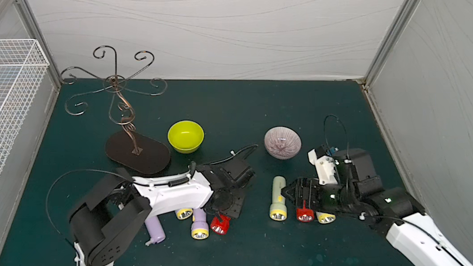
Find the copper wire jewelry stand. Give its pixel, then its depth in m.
(121, 147), 1.019 m
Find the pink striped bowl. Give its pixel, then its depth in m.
(283, 143), 1.046 m
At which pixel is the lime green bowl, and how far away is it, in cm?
(186, 136), 105.2 cm
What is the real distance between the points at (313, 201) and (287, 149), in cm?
34.3
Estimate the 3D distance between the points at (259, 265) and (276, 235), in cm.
9.0
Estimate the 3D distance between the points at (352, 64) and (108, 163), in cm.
93.6
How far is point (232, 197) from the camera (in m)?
0.773
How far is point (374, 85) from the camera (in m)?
1.255
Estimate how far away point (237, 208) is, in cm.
81.4
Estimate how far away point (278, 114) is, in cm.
114.3
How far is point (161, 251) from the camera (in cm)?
84.5
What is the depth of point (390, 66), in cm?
116.5
